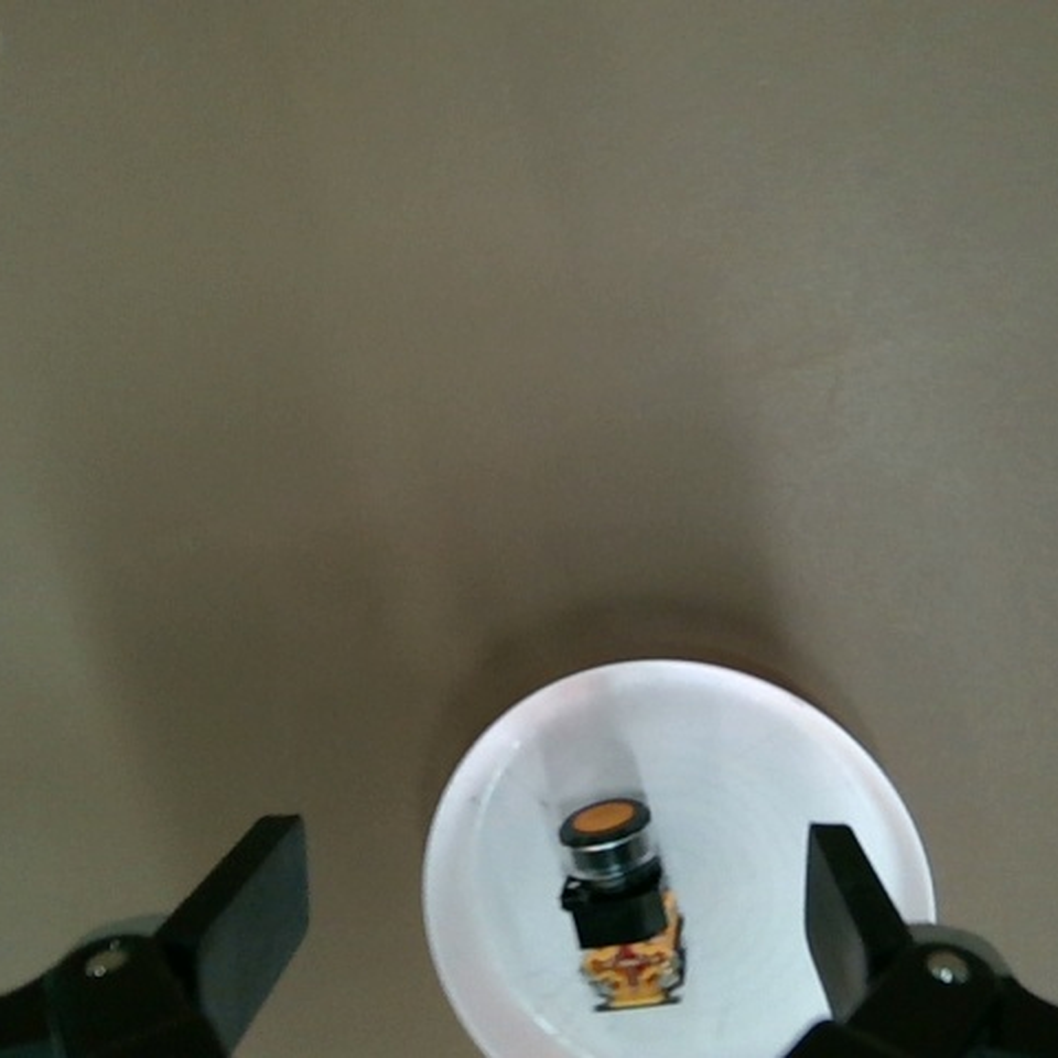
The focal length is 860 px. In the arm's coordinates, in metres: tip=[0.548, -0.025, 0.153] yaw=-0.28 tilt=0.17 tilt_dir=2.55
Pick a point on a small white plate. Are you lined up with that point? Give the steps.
Small white plate: pixel (730, 759)
Where the gripper would land: (653, 672)
Gap right in the image ≈ 0.027 m
Gap up in the image ≈ -0.033 m
Image right, in the arm's axes = (cos(yaw), sin(yaw)) = (cos(-0.28), sin(-0.28)) = (0.961, -0.276)
Image up, in the arm's axes = (-sin(yaw), cos(yaw)) = (0.276, 0.961)
Move = gap right × image right + gap up × image up = 0.027 × (0.961, -0.276) + (-0.033) × (0.276, 0.961) = (0.017, -0.039) m
Target = tip + move = (0.548, -0.025) + (0.017, -0.039) = (0.565, -0.064) m
Distance to move = √(0.017² + (-0.039)²) = 0.043 m
Lined up (within 0.02 m)? 0.043 ≥ 0.02, so no
